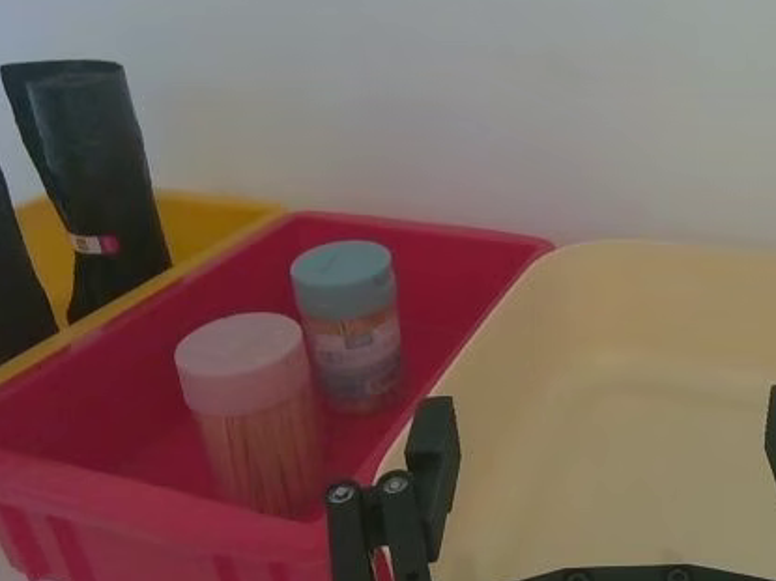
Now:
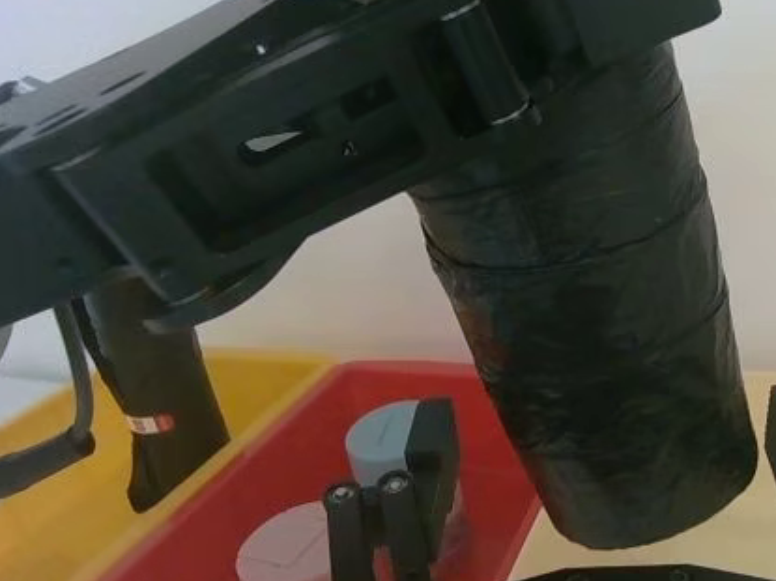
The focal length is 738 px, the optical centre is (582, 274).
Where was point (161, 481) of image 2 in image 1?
[99, 296]
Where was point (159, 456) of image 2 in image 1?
[99, 275]
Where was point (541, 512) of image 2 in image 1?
[475, 338]
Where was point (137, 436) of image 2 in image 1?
[79, 255]
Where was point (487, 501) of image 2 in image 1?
[424, 351]
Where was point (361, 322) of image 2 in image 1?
[314, 176]
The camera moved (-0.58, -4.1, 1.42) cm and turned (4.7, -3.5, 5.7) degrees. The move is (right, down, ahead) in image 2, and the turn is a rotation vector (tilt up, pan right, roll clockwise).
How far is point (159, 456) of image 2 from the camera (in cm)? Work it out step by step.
Match in image 1: (99, 275)
Lens distortion: small
Without the rotation = (99, 275) rotated by (-4.7, 3.5, -5.7) degrees = (164, 379)
Shift in y = 379 - 456 = -77 px
Pixels from centre = 379 - 274 = 105 px
Depth = (focal length * move down - pixels from centre * move ahead) / shift = (738 * (-4.1) - 105 * 1.42) / (-77) = (-3025.8 - 149.1) / (-77) = -3174.9 / (-77) = 41.2 cm
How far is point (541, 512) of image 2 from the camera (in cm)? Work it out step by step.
Match in image 1: (475, 338)
Lens distortion: small
Without the rotation = (475, 338) rotated by (-4.7, 3.5, -5.7) degrees = (530, 407)
Shift in y = 407 - 512 = -105 px
Pixels from centre = 407 - 274 = 133 px
Depth = (focal length * move down - pixels from centre * move ahead) / shift = (738 * (-4.1) - 133 * 1.42) / (-105) = (-3025.8 - 188.86) / (-105) = -3214.66 / (-105) = 30.6 cm
